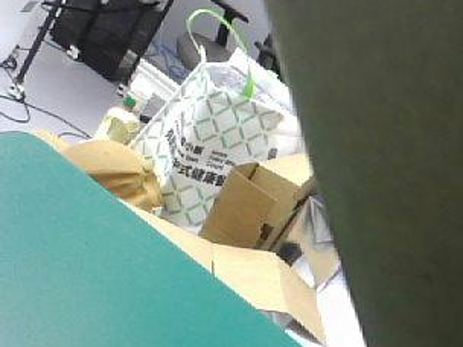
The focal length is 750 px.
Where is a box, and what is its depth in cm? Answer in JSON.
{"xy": [262, 194], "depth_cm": 133.0}
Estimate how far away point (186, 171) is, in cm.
144.8
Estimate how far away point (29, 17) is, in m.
2.162
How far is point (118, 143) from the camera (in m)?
1.436
